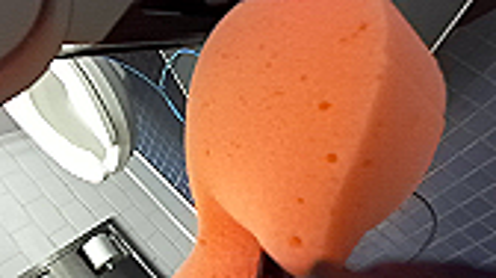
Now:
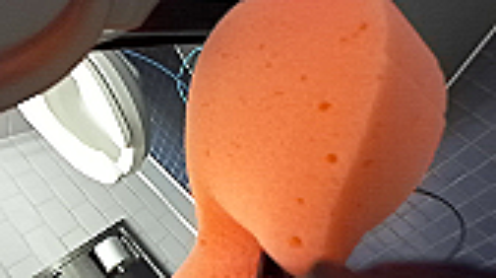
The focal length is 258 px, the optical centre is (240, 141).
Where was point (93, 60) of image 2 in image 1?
[78, 62]
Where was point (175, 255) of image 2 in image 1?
[164, 252]
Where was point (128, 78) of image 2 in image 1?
[113, 78]
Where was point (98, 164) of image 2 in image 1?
[86, 162]
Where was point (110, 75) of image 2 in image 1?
[95, 76]
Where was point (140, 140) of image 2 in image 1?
[125, 139]
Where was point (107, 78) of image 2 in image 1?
[92, 79]
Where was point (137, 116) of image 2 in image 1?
[122, 116]
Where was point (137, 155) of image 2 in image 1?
[122, 154]
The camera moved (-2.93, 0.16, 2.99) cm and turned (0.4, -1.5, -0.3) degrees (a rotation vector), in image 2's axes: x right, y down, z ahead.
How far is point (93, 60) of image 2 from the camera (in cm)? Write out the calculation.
Match in image 1: (78, 62)
Lens distortion: small
With the camera's turn undone = (78, 62) rotated by (-0.4, 1.5, 0.3) degrees = (88, 64)
Shift in x = 88 - 93 = -5 px, too small to triangulate
Depth by eye ≈ 60.6 cm
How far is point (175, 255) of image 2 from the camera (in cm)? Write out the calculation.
Match in image 1: (164, 252)
Lens distortion: small
With the camera's turn undone = (164, 252) rotated by (-0.4, 1.5, 0.3) degrees = (170, 253)
Shift in x = 170 - 175 = -5 px, too small to triangulate
Depth by eye ≈ 109.6 cm
